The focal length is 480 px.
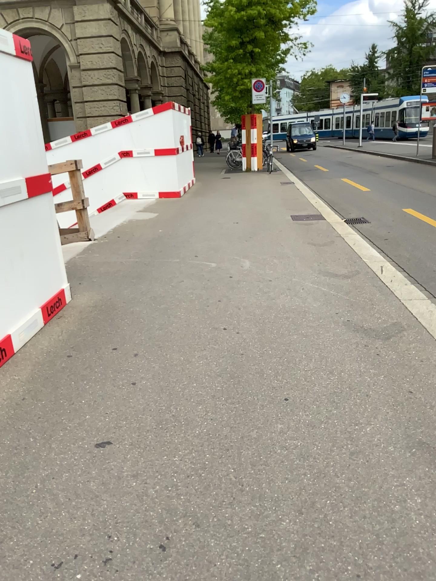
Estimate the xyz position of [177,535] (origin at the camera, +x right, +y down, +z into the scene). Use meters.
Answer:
(-0.15, 0.90, 1.75)

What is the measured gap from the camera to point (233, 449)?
2230mm

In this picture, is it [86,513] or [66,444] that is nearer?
[86,513]

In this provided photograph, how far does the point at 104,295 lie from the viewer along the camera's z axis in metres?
4.39

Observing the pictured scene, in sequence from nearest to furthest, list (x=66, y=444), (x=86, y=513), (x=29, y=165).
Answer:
1. (x=86, y=513)
2. (x=66, y=444)
3. (x=29, y=165)

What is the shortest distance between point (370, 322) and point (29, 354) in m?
2.46

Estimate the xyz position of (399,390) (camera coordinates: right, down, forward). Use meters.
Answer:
(1.01, 0.57, 2.68)

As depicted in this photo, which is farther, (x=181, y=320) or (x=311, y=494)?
(x=181, y=320)

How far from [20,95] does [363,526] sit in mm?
3504

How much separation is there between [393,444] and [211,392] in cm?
99

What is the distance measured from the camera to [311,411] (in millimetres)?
2520

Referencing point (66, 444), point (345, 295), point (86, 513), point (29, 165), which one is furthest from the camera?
point (345, 295)

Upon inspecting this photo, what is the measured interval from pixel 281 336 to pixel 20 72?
271 cm

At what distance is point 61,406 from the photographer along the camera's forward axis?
8.60 ft

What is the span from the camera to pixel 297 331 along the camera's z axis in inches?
138

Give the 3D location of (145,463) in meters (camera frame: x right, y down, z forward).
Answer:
(-0.33, 0.78, 2.15)

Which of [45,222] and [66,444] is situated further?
[45,222]

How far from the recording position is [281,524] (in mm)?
1797

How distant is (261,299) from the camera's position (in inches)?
163

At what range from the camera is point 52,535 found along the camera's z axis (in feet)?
5.84

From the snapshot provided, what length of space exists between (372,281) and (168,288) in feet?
6.35

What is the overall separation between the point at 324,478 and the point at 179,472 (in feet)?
2.03

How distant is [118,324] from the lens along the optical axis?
12.2 feet
